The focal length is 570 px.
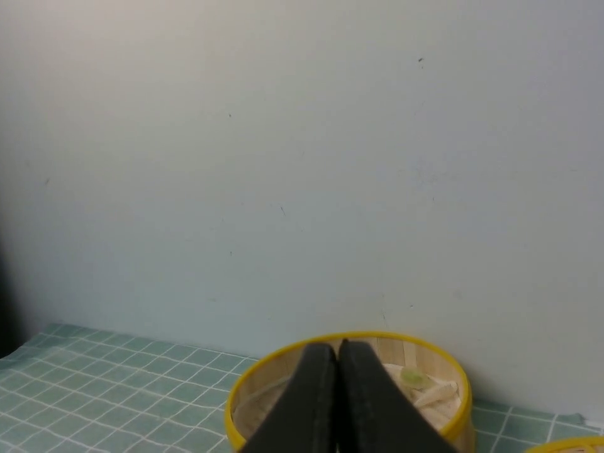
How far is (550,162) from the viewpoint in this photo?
0.556 meters

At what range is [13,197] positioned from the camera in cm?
105.9

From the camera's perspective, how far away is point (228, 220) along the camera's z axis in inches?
31.54

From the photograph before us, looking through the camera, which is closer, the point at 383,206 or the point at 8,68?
the point at 383,206

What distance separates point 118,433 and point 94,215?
37.1cm

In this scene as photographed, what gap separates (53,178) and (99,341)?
29.5 centimetres

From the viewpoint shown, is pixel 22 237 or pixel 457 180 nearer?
pixel 457 180

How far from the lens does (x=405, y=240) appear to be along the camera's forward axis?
66.6 centimetres

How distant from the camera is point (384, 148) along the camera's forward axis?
2.107 feet

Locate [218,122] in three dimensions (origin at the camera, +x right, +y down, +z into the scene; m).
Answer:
(-0.110, -0.137, 0.754)

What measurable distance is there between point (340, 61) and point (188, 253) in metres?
0.386

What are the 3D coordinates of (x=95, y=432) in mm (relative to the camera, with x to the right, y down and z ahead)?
(-266, 267, 746)

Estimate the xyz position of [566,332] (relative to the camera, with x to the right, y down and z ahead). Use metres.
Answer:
(0.280, 0.113, 0.598)

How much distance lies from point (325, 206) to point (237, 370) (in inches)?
11.90

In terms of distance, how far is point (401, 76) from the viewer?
606 millimetres

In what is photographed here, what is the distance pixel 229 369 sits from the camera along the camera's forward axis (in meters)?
0.856

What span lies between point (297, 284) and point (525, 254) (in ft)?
0.997

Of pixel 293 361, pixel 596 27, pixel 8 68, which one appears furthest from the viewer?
pixel 8 68

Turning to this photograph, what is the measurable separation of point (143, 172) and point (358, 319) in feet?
1.266

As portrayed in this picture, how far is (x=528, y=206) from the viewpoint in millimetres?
579

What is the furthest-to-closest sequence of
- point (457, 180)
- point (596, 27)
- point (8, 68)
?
1. point (8, 68)
2. point (457, 180)
3. point (596, 27)

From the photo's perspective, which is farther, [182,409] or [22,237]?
[22,237]

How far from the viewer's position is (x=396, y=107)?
62.0cm
